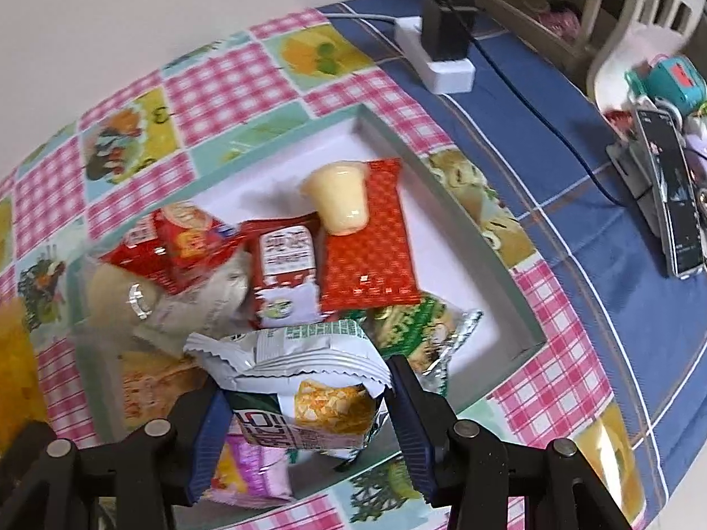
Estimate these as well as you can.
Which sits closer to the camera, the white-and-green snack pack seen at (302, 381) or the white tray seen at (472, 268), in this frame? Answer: the white-and-green snack pack
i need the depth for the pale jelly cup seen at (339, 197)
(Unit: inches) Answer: 8.2 in
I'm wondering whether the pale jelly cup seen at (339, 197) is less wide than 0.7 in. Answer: no
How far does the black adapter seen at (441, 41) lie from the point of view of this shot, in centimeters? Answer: 25.1 cm
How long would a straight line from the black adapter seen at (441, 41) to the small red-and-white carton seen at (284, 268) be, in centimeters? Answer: 24.9 cm
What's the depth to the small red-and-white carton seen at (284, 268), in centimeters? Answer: 21.8 cm
